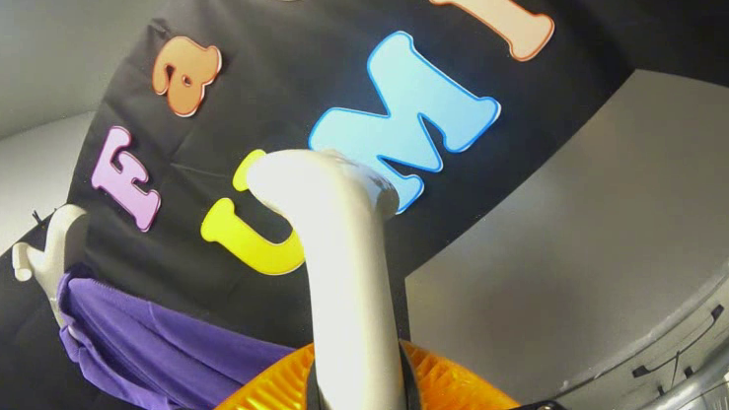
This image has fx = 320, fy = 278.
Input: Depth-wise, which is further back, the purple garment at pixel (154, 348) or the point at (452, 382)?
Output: The purple garment at pixel (154, 348).
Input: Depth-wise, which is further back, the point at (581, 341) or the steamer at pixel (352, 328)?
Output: The point at (581, 341).
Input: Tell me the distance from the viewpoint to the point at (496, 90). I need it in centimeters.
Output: Around 61.7 cm.
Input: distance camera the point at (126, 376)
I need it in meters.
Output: Around 0.274 m.
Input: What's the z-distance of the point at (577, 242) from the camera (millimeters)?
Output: Around 287 mm.
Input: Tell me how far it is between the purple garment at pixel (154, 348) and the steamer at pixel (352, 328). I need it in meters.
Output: Around 0.311 m.
